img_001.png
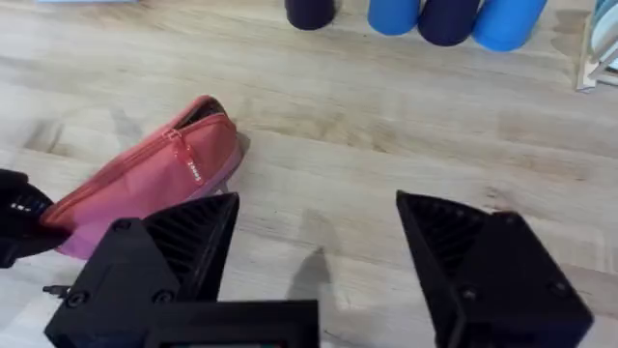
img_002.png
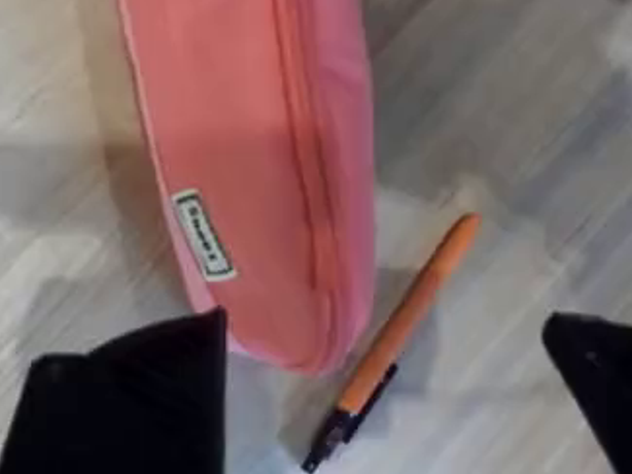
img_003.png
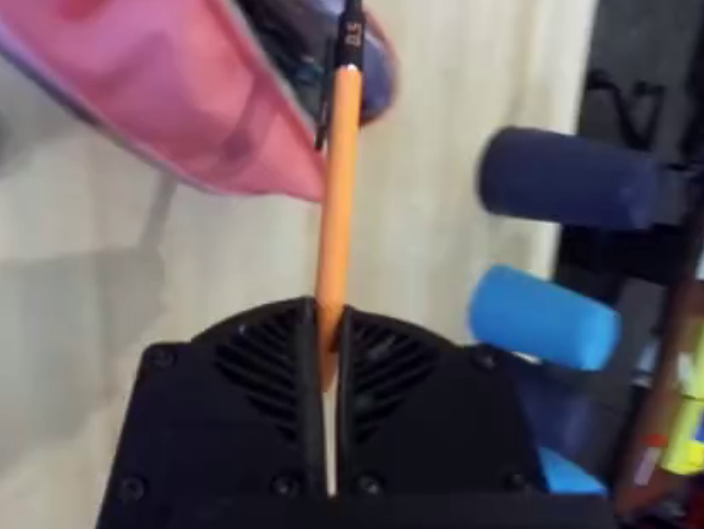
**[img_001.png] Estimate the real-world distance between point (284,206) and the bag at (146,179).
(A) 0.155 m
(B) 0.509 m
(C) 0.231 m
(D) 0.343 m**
(A) 0.155 m

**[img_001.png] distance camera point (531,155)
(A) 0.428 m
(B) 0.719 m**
(A) 0.428 m

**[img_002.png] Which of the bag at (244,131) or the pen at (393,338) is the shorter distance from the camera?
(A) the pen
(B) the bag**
(B) the bag

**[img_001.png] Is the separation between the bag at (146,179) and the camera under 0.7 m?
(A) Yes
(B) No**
(A) Yes

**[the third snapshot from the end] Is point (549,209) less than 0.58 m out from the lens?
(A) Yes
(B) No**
(A) Yes

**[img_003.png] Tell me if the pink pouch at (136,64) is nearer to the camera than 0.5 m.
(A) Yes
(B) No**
(A) Yes

